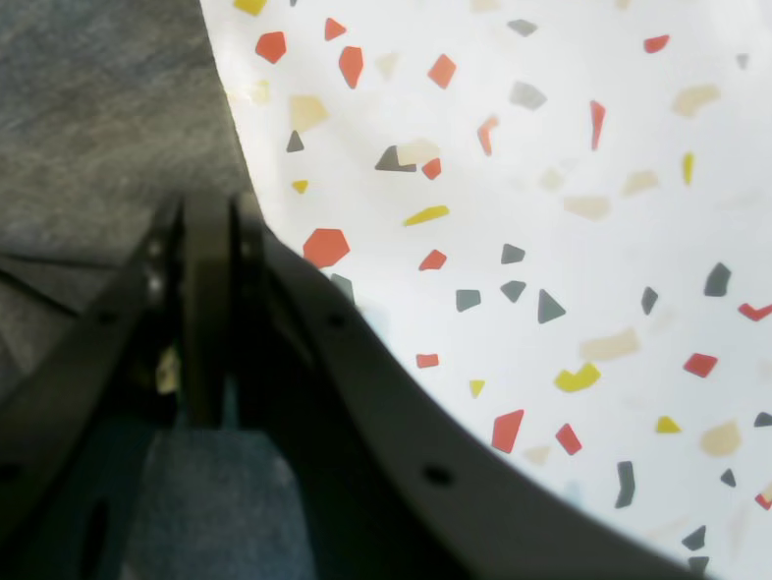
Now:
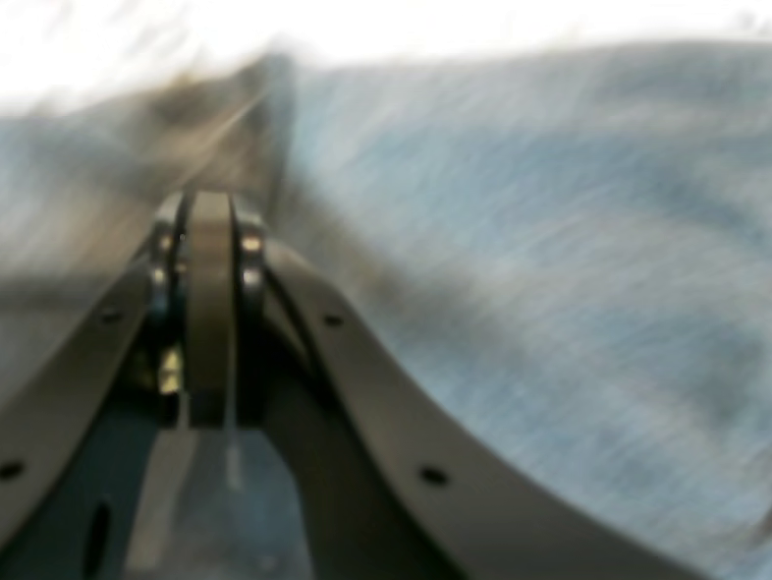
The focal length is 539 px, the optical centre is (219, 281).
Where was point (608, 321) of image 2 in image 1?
out of view
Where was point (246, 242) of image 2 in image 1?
moved
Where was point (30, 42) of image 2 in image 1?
out of view
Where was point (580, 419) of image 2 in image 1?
out of view
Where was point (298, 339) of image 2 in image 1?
on the gripper
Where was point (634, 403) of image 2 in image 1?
out of view
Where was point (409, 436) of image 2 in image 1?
on the gripper
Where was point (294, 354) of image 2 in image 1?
on the gripper
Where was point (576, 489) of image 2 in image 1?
out of view
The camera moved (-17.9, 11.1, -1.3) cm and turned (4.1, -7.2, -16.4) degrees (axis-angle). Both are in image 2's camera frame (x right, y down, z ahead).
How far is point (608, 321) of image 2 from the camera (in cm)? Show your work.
In image 1: out of view, so can't triangulate
Estimated depth ≈ 15.4 cm
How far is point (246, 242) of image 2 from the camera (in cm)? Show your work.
In image 1: it moved, so can't triangulate
Estimated depth ≈ 10.1 cm
